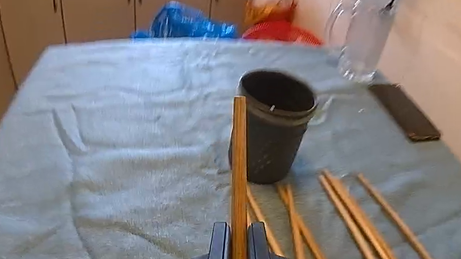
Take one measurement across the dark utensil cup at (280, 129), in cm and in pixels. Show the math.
Real span ≈ 11.8 cm
Endpoints: (276, 71), (285, 177)
Span in the image = √((285 - 276)² + (177 - 71)²) = 106 px
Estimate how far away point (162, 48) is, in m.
0.57
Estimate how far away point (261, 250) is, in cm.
9.6
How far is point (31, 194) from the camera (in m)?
0.28
